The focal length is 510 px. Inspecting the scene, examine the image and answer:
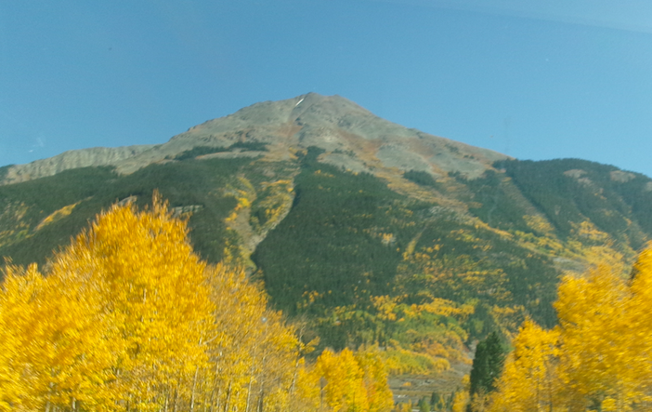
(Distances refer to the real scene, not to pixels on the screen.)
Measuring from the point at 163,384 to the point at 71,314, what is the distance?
621 cm

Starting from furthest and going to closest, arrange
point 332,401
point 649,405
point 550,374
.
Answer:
point 332,401, point 550,374, point 649,405

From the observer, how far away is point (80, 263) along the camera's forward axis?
1922 cm

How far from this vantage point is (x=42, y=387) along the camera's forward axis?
1668cm

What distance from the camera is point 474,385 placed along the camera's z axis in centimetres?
7365

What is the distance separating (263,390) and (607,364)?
76.5ft

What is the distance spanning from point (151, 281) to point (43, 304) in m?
3.84

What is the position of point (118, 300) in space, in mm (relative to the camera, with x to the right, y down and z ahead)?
(-7831, 3590, 19461)

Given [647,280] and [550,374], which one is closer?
[647,280]

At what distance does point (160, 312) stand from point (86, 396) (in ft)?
12.2

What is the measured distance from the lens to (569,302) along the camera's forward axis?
22.7 metres

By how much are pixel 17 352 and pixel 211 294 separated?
11655 mm

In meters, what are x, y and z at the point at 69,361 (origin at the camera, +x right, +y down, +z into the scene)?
(-8.27, 5.01, 16.64)

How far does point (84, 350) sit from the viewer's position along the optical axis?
17.0m

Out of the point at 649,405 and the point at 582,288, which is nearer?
the point at 649,405

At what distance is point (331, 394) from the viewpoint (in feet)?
227

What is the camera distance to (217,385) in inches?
1202

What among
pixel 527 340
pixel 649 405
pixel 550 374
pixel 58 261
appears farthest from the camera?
pixel 527 340

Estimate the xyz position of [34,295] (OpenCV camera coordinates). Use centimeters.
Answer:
(-997, 307, 1777)

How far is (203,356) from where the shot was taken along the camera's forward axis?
20.7 m

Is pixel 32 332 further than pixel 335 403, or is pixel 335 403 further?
pixel 335 403

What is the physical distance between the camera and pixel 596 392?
18.3 metres

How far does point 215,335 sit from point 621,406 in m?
18.1
